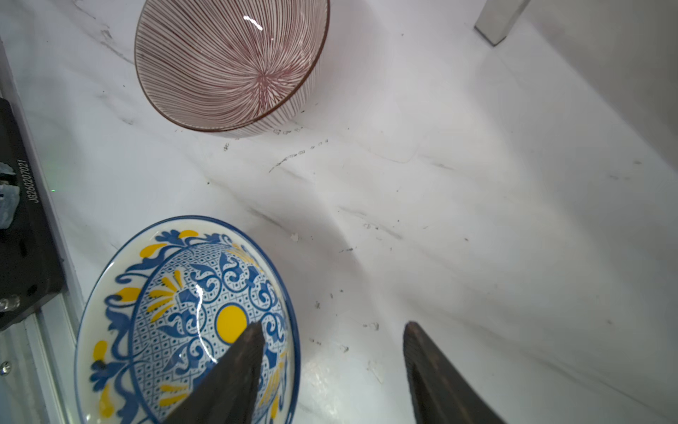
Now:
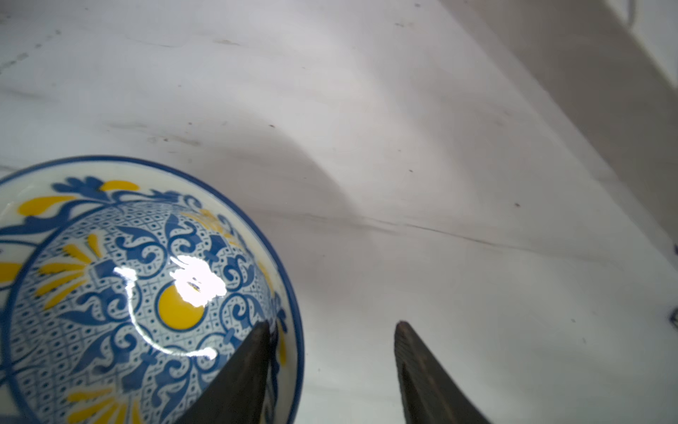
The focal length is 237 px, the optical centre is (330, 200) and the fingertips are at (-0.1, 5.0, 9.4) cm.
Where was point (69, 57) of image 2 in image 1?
[328, 157]
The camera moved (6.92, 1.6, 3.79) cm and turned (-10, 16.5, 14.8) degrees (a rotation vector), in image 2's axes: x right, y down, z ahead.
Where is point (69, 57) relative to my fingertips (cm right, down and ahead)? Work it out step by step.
Same point in image 1: (328, 157)
Lens distortion: small
Corrected for the turn = (328, 157) rotated by (10, -16.5, -14.8) degrees = (238, 121)
Disparity in x = 238 − 69 = 169 px
Pixels from centre = 238 − 330 = -92 px
Depth = (focal length × move right − pixels from centre × move ahead) ÷ disparity = (237 × 6.92 − (-92) × 3.79) ÷ 169 = (1640.04 − (-348.68)) ÷ 169 = 1988.72 ÷ 169 = 11.8 cm
Right of the camera ≈ -13.1 cm
Down from the camera ≈ -6.7 cm
Offset = (right, down, depth) − fingertips = (-13.1, -6.7, 11.8) − (-0.1, 5.0, 9.4) = (-13.0, -11.7, 2.4) cm
Between the fingers? no
